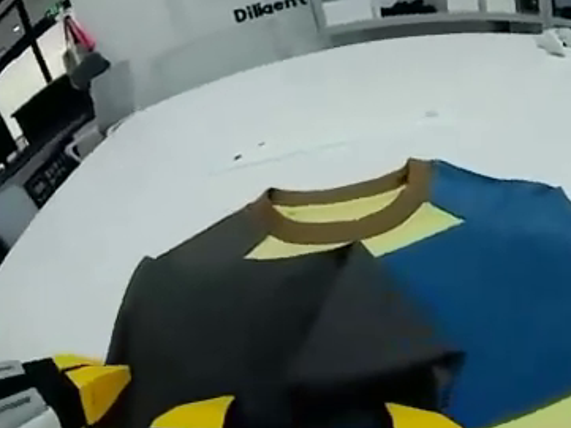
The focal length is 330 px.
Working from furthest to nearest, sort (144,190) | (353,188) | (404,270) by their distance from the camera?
(144,190)
(353,188)
(404,270)

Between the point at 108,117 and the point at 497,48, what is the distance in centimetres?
214.3

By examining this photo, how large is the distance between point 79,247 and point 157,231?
0.13 m

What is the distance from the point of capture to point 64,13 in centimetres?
175.6

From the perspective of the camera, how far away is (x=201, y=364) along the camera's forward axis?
167 millimetres

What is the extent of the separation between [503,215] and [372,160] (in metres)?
0.14

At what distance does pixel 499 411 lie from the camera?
0.10 m

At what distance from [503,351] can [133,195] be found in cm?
42.6

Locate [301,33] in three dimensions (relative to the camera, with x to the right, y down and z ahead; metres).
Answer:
(0.102, -1.360, 2.243)

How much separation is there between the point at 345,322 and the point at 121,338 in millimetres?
150

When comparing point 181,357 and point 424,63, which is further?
point 424,63

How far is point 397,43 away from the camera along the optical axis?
72.8 cm

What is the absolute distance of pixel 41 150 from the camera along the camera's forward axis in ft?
5.62

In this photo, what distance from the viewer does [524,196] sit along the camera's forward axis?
200 mm

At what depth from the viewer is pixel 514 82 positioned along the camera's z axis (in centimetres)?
38.9

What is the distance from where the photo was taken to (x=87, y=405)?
0.13m

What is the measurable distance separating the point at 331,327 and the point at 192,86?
1.00m

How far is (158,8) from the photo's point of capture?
1971 millimetres

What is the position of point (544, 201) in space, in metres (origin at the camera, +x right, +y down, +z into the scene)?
(0.186, -0.015, 0.188)

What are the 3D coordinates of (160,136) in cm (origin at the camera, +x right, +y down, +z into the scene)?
(-23.8, -15.2, 59.6)

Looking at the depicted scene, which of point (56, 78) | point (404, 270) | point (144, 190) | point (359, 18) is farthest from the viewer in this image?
point (56, 78)

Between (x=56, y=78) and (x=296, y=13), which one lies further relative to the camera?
(x=56, y=78)

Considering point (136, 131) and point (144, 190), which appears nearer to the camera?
point (144, 190)
